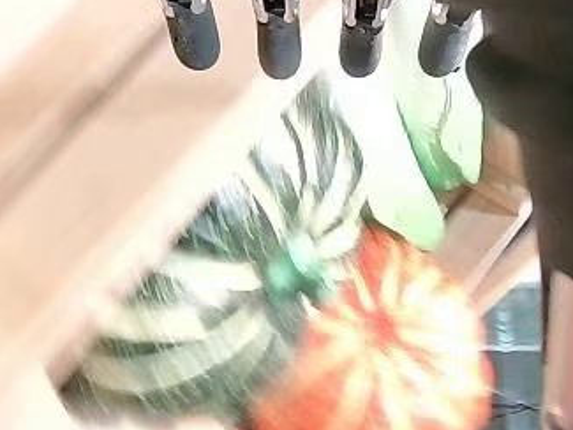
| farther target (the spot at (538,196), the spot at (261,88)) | the spot at (261,88) |
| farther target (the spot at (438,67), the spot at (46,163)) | the spot at (46,163) |
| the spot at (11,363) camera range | 20.0 cm |
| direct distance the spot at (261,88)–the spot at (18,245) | 11.2 cm |
